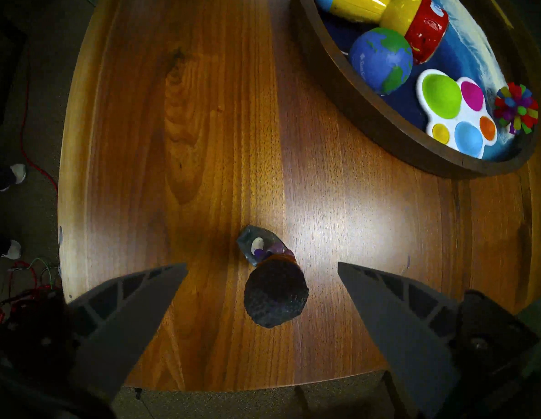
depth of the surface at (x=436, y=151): 7.9 inches
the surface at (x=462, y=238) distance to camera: 10.0 inches
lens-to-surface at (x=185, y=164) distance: 9.1 inches
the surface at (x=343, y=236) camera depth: 9.5 inches
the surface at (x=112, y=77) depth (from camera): 8.8 inches
